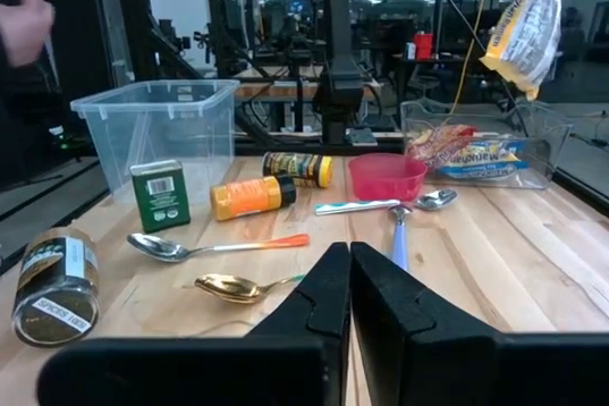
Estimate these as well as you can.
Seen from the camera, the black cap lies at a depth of 518 mm.
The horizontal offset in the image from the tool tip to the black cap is 59 mm left.
